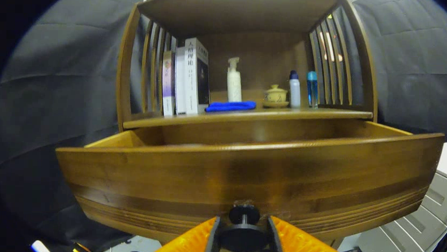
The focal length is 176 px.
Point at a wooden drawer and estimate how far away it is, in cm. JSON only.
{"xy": [249, 173], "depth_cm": 14.1}
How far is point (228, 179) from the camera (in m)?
0.143
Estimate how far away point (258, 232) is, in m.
0.111
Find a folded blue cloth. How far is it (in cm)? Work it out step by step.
Position in the image: (230, 106)
Opposite edges: (206, 107), (255, 105)
Span in the image = sqrt((255 - 206)^2 + (107 - 105)^2) = 49 px
Actual span: about 14.1 cm
Depth = focal length * actual span / span in the image = 176 * 14.1 / 49 = 50.6 cm
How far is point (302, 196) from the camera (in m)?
0.147
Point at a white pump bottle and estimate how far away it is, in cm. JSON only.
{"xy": [233, 80], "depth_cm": 51.2}
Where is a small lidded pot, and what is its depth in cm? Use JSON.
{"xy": [275, 97], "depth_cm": 51.0}
